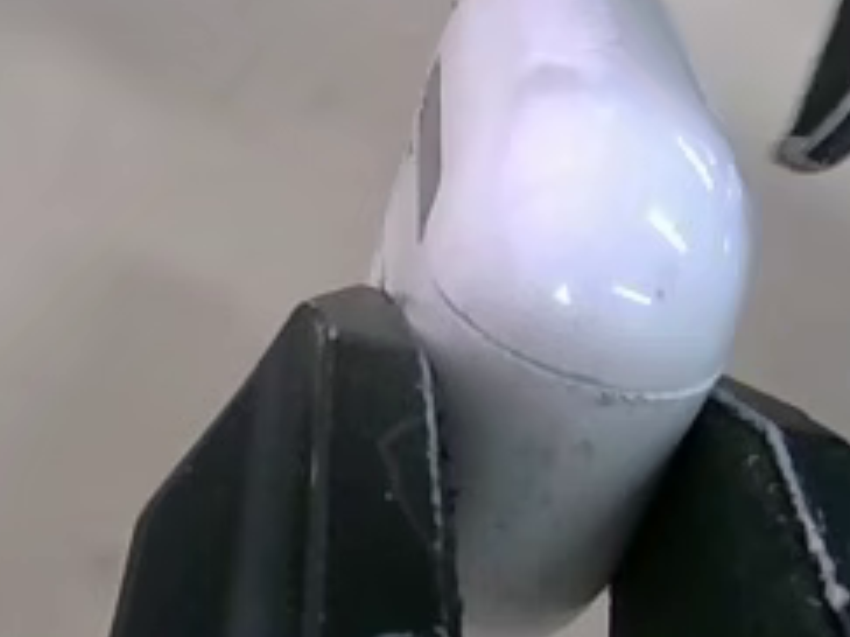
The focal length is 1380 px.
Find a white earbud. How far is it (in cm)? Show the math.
Pixel: (564, 225)
Opposite edges: (414, 328), (749, 237)
Apparent size = sqrt((749 - 414)^2 + (328 - 237)^2) = 347 px
True size: about 2.0 cm
Distance from the camera = focal length * true size / apparent size = 1380 * 2.0 / 347 = 8.0 cm
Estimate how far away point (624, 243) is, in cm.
7.5
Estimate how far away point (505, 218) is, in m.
0.075
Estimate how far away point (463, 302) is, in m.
0.076
